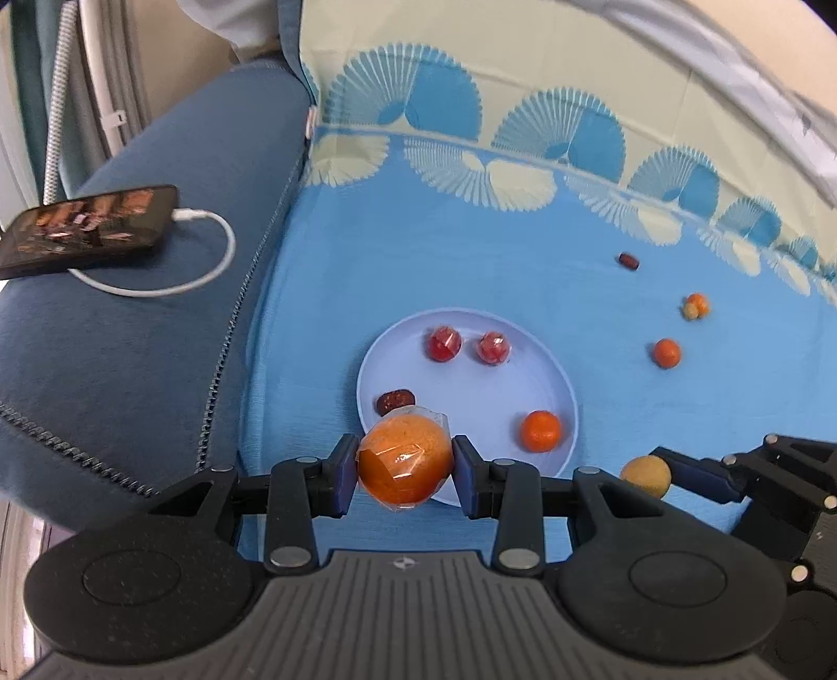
Q1. How wide is the plastic-wrapped orange fruit at (405, 456), so I know how far to open the claw?
A1. 0.032 m.

Q2. what depth is the plastic-wrapped orange fruit at (405, 456) at
[a] 0.061 m
[b] 0.127 m
A2. b

Q3. Who's farther from the camera here, the small orange at (542, 426) or the phone?
[a] the small orange
[b] the phone
A3. a

Q4. What distance is the pale blue plate from the camera at?
[a] 0.251 m
[b] 0.354 m
A4. b

